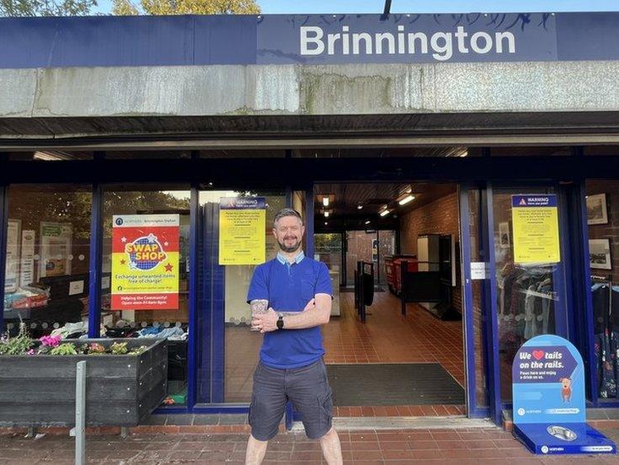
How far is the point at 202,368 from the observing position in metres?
3.71

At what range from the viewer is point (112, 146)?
2664mm

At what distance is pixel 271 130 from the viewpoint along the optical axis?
2.53 meters

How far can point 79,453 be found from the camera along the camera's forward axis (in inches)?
103

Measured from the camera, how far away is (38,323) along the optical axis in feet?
13.5

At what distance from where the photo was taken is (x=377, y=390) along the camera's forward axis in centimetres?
423

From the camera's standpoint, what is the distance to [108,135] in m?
2.62

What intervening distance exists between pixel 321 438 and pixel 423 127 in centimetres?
216

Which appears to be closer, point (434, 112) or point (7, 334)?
point (434, 112)

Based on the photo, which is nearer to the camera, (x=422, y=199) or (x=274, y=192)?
(x=274, y=192)

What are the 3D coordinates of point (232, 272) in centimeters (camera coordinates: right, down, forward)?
(-77, 40, 376)

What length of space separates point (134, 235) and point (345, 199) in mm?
5777

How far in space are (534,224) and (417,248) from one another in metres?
7.31

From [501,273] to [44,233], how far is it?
196 inches

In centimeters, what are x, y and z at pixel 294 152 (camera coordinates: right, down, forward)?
(-16, -90, 413)

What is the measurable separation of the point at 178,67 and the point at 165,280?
210 cm

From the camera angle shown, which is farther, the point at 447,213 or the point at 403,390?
the point at 447,213

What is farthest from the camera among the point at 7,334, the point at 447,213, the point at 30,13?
the point at 447,213

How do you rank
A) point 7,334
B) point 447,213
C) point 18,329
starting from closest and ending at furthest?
point 7,334, point 18,329, point 447,213

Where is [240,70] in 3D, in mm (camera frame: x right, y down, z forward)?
(-428, -1019, 2343)

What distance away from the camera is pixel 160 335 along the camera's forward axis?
3.78 m

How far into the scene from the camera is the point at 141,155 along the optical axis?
3793mm

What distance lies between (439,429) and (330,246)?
9.56 m
